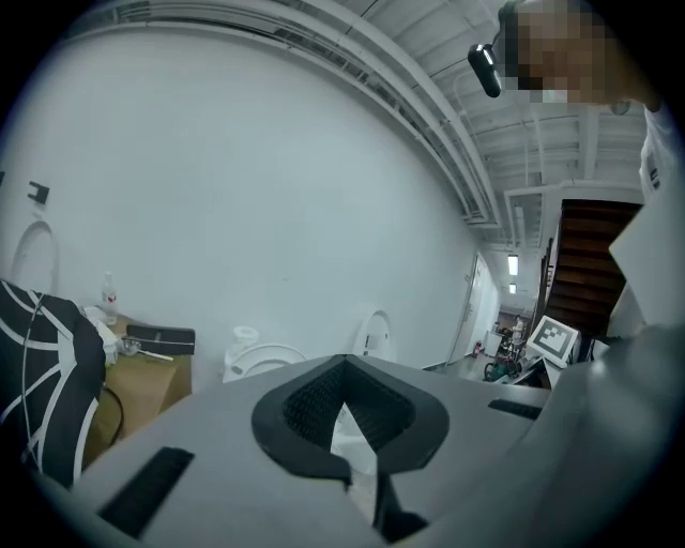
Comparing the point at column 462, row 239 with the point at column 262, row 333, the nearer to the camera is the point at column 262, row 333.
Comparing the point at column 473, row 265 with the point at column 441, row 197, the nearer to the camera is the point at column 441, row 197.
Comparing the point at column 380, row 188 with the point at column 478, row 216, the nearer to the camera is the point at column 380, row 188.
